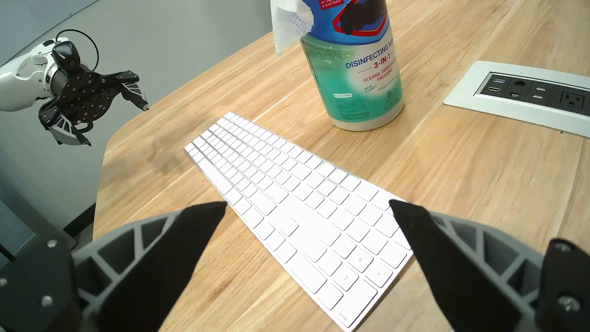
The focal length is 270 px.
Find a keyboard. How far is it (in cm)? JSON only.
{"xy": [326, 223], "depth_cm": 25.3}
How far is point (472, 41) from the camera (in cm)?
43.8
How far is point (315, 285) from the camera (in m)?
0.213
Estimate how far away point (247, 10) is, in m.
2.099
